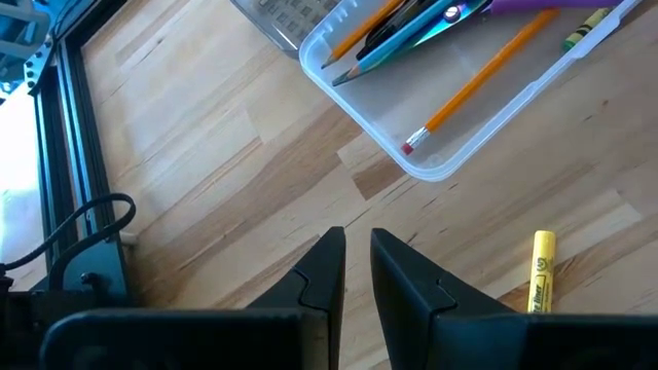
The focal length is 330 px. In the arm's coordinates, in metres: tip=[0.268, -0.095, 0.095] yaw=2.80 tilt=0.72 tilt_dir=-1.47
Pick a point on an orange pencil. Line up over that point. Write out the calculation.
Orange pencil: at (475, 86)
Spot straight below the gripper: (409, 264)
Offset right in the picture ~ 0.049 m
Offset up in the picture ~ 0.106 m
Picture right, in the arm's axes = (cos(yaw), sin(yaw)) = (cos(2.80), sin(2.80)) = (-0.942, 0.335)
Picture up, in the arm's axes = (-sin(yaw), cos(yaw)) = (-0.335, -0.942)
Move = offset right * picture right + offset up * picture up = 0.049 * (-0.942, 0.335) + 0.106 * (-0.335, -0.942) = (-0.082, -0.083) m
Goal = tip + move = (0.268, -0.095) + (-0.082, -0.083) = (0.186, -0.178) m
Length of the move = sqrt((-0.082)**2 + (-0.083)**2) = 0.117 m
Lined up already (within 0.02 m)? 0.117 >= 0.02, so no
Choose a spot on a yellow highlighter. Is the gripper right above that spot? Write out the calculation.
Yellow highlighter: at (541, 269)
Spot straight below the gripper: (409, 264)
Offset right in the picture ~ 0.067 m
Offset up in the picture ~ -0.006 m
Picture right, in the arm's axes = (cos(yaw), sin(yaw)) = (cos(2.80), sin(2.80)) = (-0.942, 0.335)
Picture up, in the arm's axes = (-sin(yaw), cos(yaw)) = (-0.335, -0.942)
Move = offset right * picture right + offset up * picture up = 0.067 * (-0.942, 0.335) + (-0.006) * (-0.335, -0.942) = (-0.061, 0.028) m
Goal = tip + move = (0.268, -0.095) + (-0.061, 0.028) = (0.207, -0.067) m
Length of the move = sqrt((-0.061)**2 + 0.028**2) = 0.067 m
Lined up (within 0.02 m)? 0.067 >= 0.02, so no
